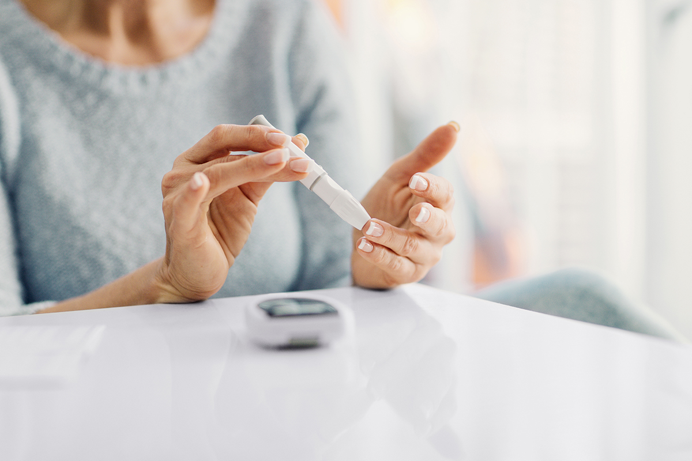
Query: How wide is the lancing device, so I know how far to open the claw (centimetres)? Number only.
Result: 1.4
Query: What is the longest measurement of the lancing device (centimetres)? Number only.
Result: 10.0
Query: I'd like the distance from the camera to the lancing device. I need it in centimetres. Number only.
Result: 38.7
